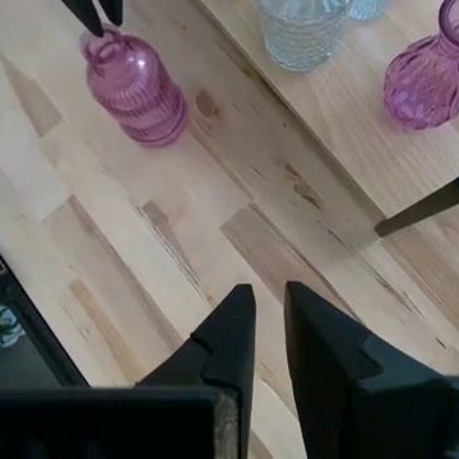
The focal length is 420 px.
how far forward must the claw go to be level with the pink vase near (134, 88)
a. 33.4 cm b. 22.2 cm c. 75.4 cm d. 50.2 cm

b. 22.2 cm

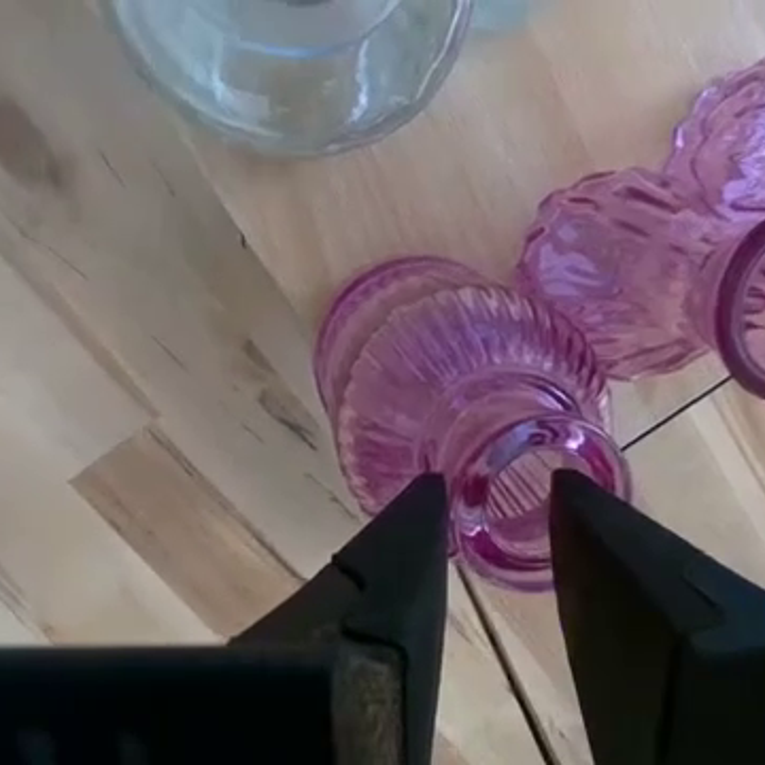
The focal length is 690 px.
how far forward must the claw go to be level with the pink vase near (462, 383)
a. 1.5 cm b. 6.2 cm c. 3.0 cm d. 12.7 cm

c. 3.0 cm

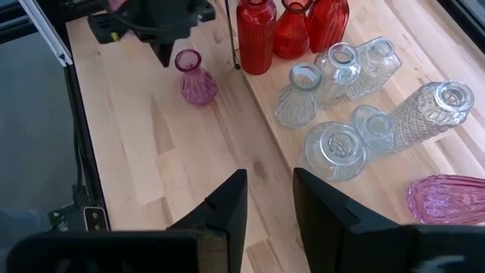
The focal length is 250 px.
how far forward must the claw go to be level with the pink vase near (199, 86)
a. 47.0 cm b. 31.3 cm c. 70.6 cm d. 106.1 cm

b. 31.3 cm

